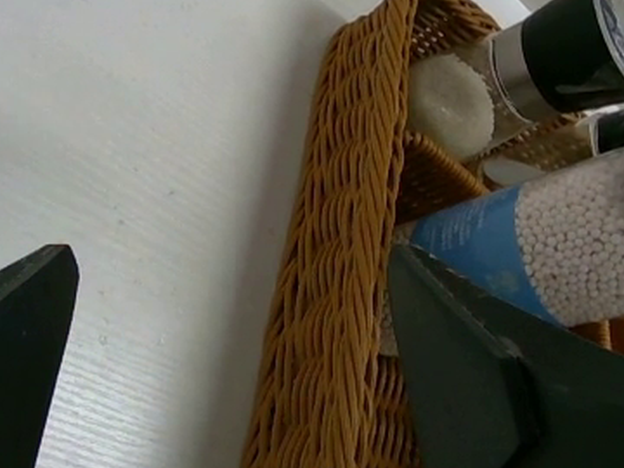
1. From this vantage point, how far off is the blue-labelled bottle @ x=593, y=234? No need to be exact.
about 24 centimeters
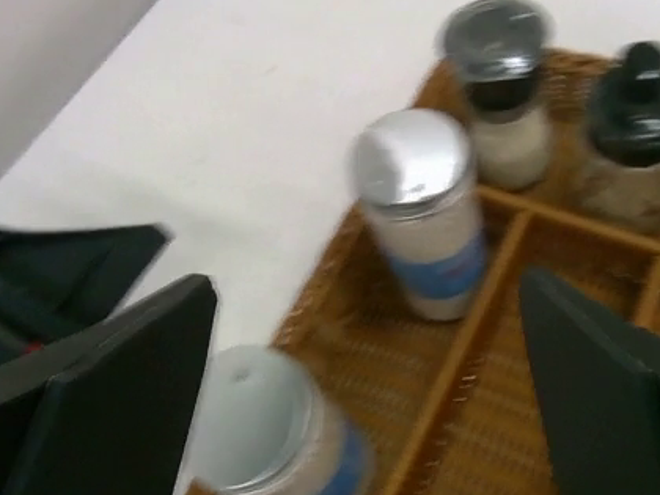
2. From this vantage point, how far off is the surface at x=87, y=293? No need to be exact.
about 32 centimeters
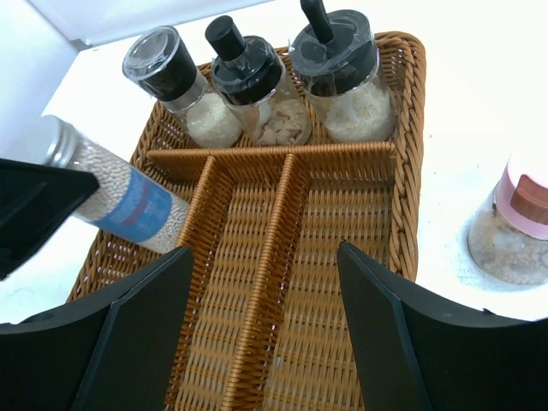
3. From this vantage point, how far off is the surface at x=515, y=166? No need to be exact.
about 17 centimeters
